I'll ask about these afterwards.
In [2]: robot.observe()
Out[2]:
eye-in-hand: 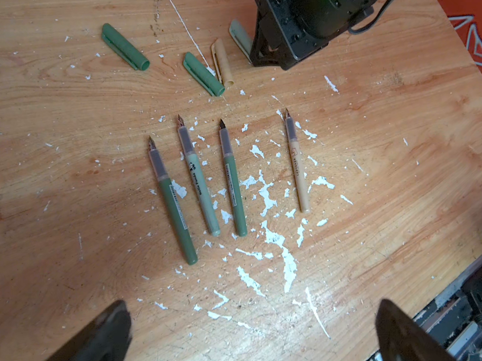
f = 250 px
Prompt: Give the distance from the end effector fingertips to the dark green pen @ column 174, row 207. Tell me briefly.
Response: Estimated at 0.162 metres.

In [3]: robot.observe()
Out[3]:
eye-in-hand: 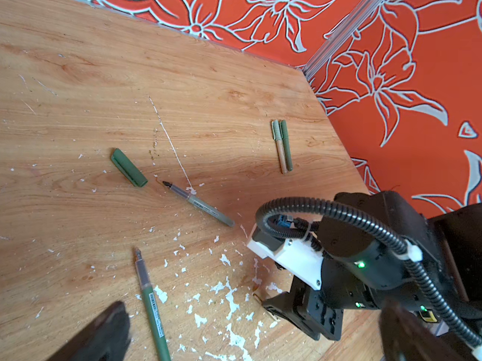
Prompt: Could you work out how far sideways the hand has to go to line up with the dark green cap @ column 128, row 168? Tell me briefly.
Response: About 0.160 metres to the left.

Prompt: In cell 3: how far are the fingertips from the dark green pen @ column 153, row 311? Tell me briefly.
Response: Estimated at 0.225 metres.

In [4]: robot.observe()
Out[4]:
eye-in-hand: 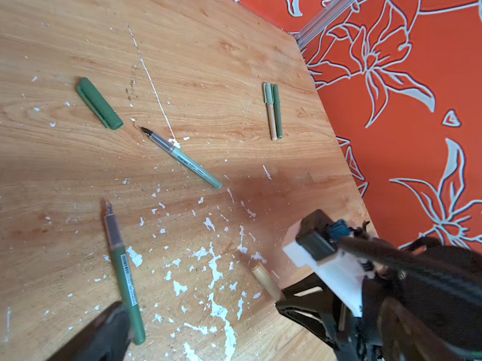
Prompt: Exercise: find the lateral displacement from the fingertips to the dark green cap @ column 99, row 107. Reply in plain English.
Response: For the dark green cap @ column 99, row 107: 0.160 metres to the left.

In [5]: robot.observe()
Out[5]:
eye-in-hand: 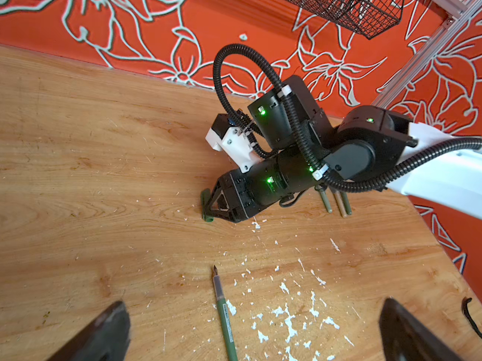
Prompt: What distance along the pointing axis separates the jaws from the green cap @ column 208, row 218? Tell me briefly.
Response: About 0.275 metres, forward only.

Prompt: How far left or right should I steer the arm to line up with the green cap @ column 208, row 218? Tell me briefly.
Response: Should be 0.066 metres to the left.

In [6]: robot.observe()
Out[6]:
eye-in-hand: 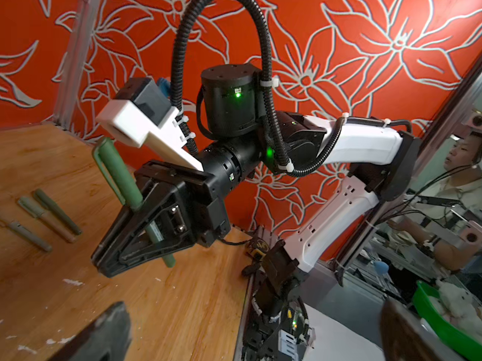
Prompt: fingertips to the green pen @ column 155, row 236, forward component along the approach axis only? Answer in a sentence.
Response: It's 0.112 metres.

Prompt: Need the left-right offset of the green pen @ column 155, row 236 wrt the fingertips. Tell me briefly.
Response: Should be 0.082 metres to the left.

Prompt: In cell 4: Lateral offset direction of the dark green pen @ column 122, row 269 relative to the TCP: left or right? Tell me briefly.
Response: Left.

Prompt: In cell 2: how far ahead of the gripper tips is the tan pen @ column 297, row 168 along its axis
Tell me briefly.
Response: 0.202 metres more.

